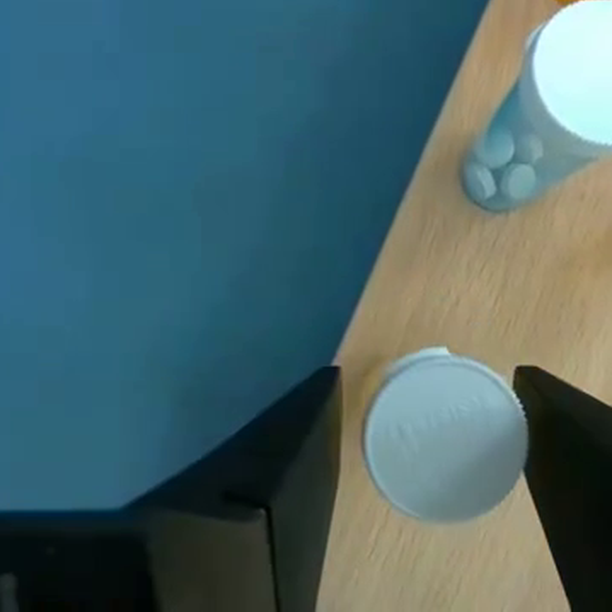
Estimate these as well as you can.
Input: 5.3 centimetres: is the upright white-capped bottle wider than that?
(A) Yes
(B) No
Output: B
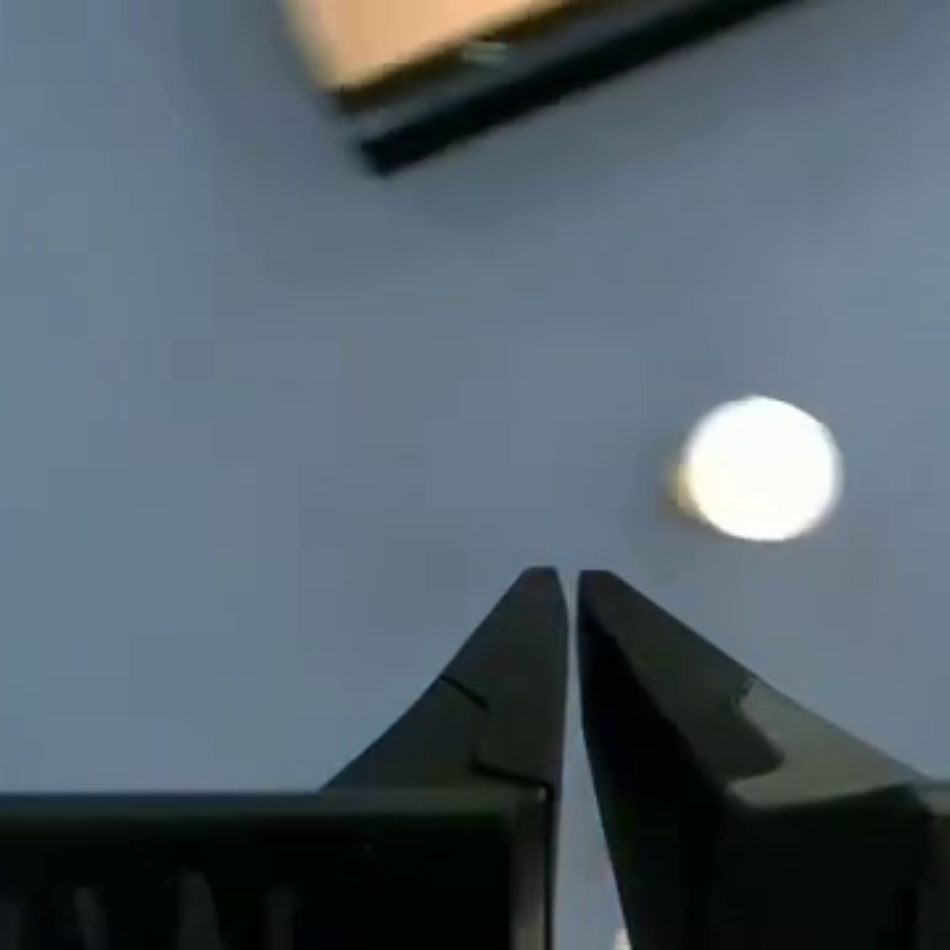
Input: 5.2 centimetres: is the white cap wider than that?
(A) No
(B) Yes
Output: A
